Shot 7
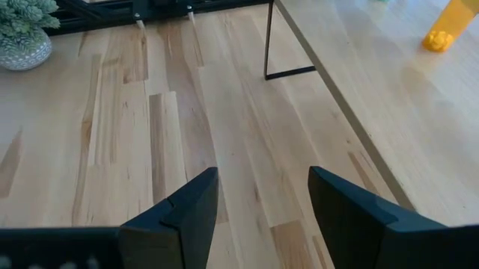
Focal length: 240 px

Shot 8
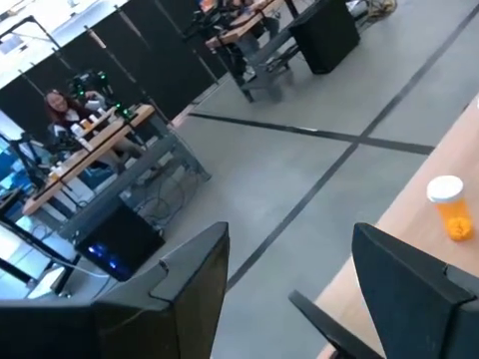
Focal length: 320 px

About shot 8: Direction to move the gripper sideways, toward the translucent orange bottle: right.
